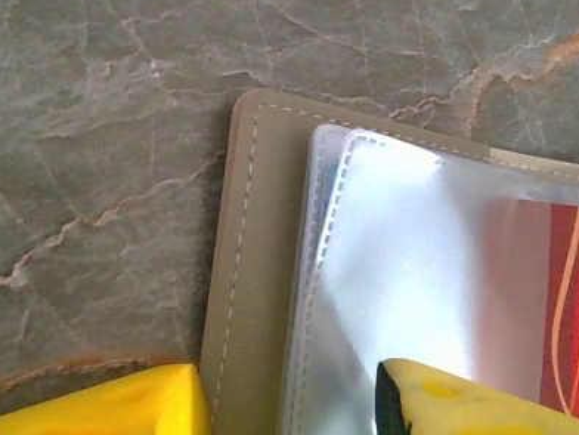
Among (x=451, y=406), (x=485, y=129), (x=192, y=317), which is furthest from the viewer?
(x=485, y=129)

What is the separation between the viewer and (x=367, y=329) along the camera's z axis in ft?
0.327

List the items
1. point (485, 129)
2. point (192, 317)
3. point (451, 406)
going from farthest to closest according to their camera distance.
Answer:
point (485, 129)
point (192, 317)
point (451, 406)

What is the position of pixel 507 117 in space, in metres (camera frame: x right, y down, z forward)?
(0.049, -0.023, 0.131)

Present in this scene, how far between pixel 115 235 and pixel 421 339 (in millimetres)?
55

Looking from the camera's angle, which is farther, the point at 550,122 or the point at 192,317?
the point at 550,122

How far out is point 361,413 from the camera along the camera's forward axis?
3.97 inches

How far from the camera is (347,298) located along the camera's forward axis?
0.322 feet

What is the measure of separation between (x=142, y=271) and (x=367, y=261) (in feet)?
0.121

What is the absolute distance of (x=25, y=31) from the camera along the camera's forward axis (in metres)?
0.085

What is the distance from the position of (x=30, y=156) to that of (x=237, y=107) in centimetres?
3.5

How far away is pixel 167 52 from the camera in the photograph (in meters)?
0.095

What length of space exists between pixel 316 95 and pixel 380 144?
0.056 feet

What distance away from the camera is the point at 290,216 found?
0.339ft

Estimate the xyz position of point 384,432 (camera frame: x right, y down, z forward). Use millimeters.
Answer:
(14, 32, 90)

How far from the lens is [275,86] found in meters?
0.104

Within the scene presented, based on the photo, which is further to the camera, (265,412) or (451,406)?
(265,412)

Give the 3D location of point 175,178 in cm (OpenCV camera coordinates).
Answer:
(-1.9, -0.7, 9.6)

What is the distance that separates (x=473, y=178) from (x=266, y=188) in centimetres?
3.9

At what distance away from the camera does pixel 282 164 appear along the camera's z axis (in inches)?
4.09

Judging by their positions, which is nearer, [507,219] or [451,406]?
[451,406]

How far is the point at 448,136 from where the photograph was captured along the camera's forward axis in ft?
0.400

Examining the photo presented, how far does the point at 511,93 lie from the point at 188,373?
94mm
